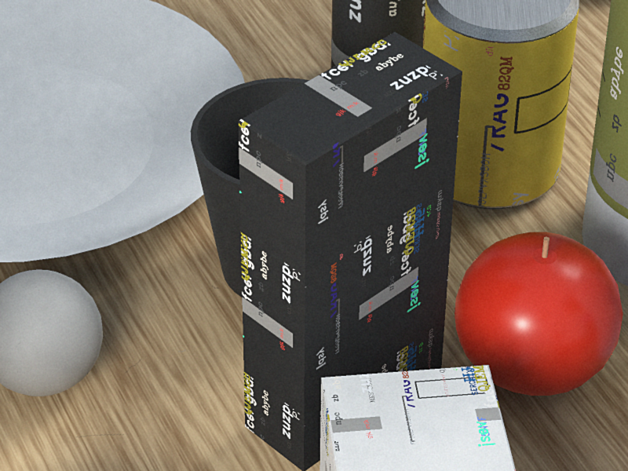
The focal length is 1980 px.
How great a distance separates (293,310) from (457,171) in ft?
0.676

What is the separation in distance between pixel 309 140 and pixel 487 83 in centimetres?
20.6

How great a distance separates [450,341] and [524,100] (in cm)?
12.4

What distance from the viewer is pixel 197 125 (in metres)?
0.915

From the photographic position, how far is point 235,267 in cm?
93.3

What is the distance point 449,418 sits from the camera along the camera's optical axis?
2.604 ft

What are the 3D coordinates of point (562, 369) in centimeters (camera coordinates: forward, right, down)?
(86.3, 10.8, 5.8)

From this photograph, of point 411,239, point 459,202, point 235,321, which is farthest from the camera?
point 459,202

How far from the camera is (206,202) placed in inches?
36.31

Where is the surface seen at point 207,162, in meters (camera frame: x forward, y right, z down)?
(0.894, -0.048, -0.033)

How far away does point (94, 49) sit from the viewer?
3.567ft

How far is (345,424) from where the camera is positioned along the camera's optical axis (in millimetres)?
790

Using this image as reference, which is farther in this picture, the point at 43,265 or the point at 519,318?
the point at 43,265

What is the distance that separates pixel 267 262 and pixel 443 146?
0.087 meters

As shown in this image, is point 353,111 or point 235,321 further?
point 235,321

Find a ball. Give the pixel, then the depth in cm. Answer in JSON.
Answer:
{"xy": [46, 333], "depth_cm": 86.1}

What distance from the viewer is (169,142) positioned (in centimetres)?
102.8

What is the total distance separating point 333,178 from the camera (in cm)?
76.8
